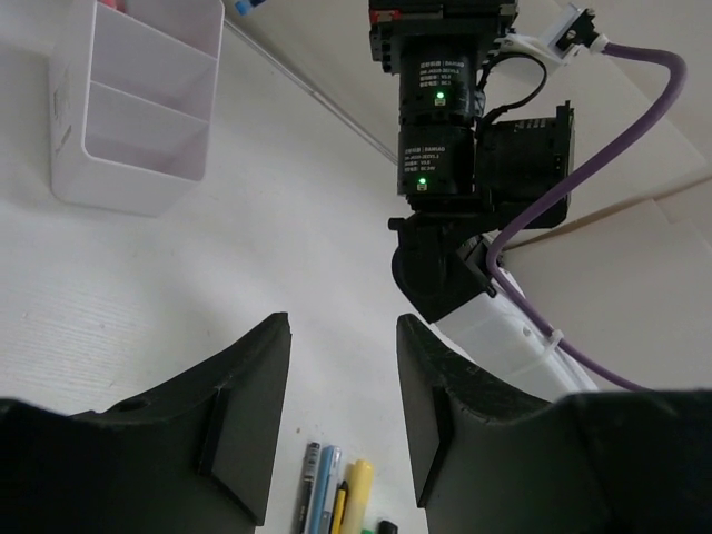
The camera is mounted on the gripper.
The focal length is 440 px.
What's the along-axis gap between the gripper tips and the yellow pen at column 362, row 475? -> 3.9 centimetres
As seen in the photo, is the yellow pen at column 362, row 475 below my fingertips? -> yes
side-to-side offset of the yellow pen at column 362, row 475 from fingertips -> 0.9 centimetres right
